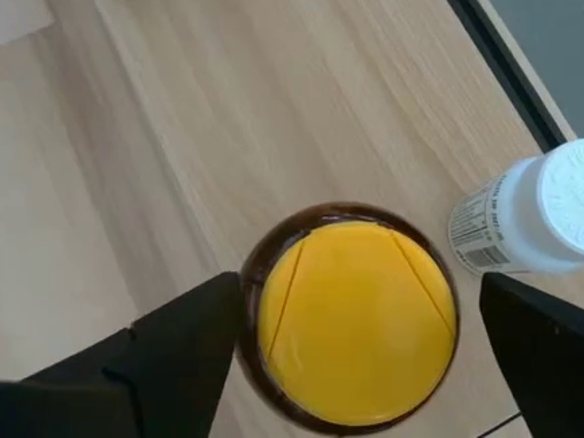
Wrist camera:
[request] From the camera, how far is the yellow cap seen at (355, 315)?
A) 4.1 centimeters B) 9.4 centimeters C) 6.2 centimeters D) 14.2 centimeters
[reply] B) 9.4 centimeters
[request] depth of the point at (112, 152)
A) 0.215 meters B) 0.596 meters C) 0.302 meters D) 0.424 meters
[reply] C) 0.302 meters
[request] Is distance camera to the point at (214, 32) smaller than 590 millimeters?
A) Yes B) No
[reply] A) Yes
